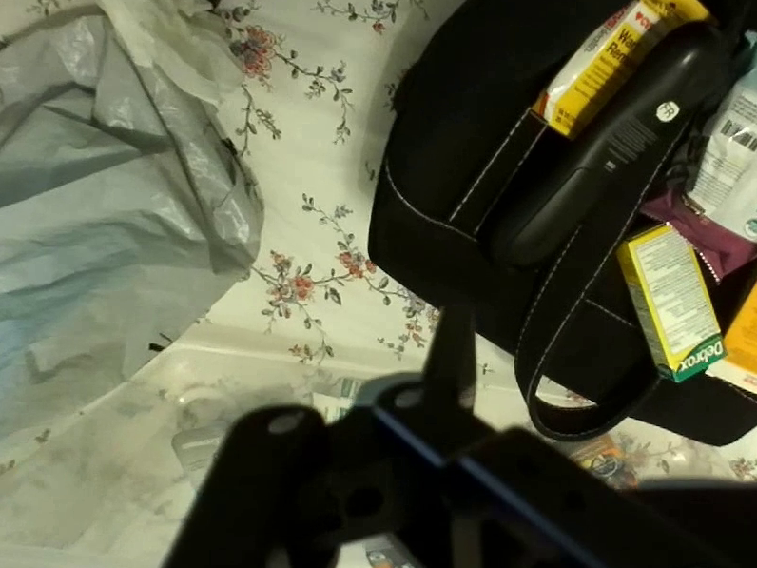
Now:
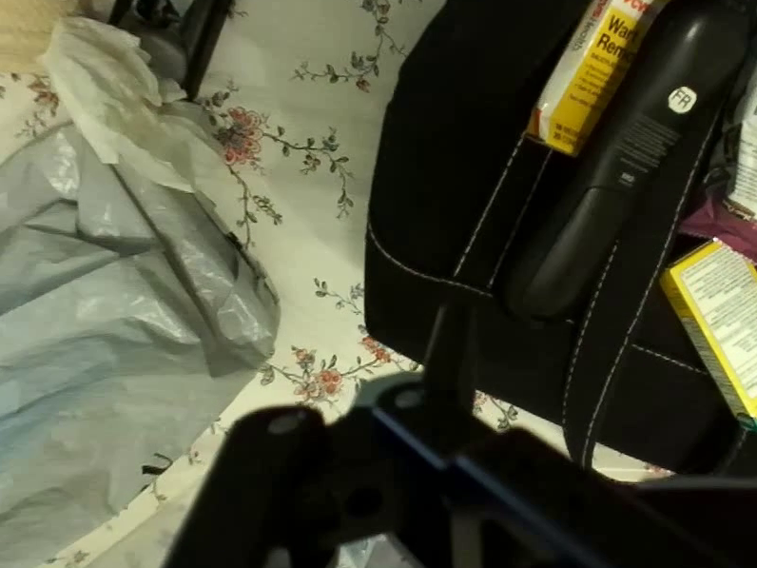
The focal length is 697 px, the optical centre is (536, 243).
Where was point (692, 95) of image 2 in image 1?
[676, 109]
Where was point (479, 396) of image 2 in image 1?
[435, 318]
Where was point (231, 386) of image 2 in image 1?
[225, 282]
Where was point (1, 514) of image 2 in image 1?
[47, 371]
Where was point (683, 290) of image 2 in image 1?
[635, 261]
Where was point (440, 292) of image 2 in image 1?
[437, 234]
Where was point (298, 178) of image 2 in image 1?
[302, 100]
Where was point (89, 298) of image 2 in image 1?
[114, 188]
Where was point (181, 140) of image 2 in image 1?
[209, 53]
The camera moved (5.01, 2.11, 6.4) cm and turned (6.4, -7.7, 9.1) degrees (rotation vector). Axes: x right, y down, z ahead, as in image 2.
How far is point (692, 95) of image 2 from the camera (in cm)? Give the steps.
Match in image 1: (676, 109)
Lens distortion: small
Corrected for the turn = (676, 109) rotated by (-6.4, 7.7, -9.1) degrees = (756, 157)
Disparity in x = 756 - 692 = 64 px
Pixels from centre = 756 - 536 = 220 px
Depth = (focal length * move right - pixels from centre * move ahead) / disparity = (697 * 5.01 - 220 * 6.4) / 64 = (3491.97 - 1408) / 64 = 2083.97 / 64 = 32.6 cm
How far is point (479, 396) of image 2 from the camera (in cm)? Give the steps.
Match in image 1: (435, 318)
Lens distortion: small
Corrected for the turn = (435, 318) rotated by (-6.4, 7.7, -9.1) degrees = (547, 405)
Disparity in x = 547 - 479 = 68 px
Pixels from centre = 547 - 536 = 11 px
Depth = (focal length * move right - pixels from centre * move ahead) / disparity = (697 * 5.01 - 11 * 6.4) / 68 = (3491.97 - 70.4) / 68 = 3421.57 / 68 = 50.3 cm
